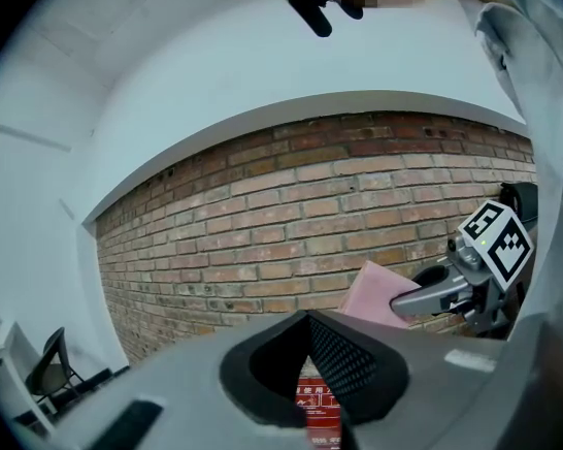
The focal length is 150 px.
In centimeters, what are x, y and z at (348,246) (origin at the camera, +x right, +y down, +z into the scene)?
(19.8, 6.2, 43.5)

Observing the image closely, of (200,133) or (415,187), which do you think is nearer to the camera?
(415,187)

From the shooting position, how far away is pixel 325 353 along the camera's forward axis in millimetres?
70

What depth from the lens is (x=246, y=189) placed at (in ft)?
1.759

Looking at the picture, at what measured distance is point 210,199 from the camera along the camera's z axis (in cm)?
57.5

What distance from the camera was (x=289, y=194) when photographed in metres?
0.494

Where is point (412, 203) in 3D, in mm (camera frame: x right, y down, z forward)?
(409, -75, 388)

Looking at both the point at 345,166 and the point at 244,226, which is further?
the point at 244,226

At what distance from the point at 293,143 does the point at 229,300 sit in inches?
23.61

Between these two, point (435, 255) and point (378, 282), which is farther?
point (435, 255)

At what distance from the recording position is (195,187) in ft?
1.976

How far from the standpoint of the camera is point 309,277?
0.461 m

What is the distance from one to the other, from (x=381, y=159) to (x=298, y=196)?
11.67 inches

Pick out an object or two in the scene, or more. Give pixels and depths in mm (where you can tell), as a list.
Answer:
- cloth (375, 292): 172 mm
- box (317, 412)

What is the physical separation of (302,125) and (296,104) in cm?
11.9

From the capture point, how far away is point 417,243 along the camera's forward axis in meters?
0.375

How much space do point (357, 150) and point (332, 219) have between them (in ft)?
0.803

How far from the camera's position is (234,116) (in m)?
0.406
